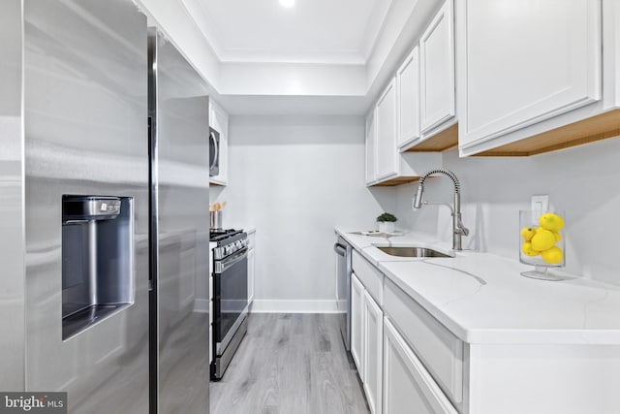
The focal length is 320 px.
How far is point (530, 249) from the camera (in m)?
1.104
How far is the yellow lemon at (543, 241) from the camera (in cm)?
104.5
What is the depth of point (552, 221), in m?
1.050
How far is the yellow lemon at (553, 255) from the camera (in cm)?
104.1
